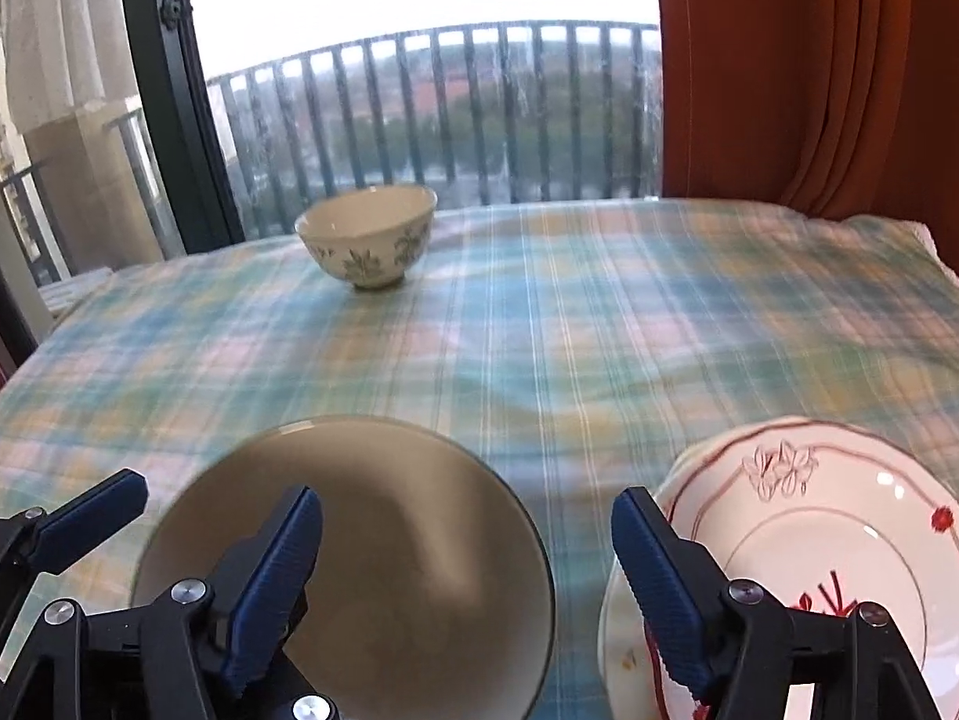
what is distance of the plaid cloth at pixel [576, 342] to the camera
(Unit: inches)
13.0 inches

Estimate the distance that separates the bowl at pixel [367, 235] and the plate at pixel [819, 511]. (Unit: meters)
0.336 meters

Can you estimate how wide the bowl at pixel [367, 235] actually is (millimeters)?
100 millimeters

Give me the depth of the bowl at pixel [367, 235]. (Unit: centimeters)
34.7 centimeters

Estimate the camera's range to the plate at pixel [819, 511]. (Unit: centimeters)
16.6 centimeters

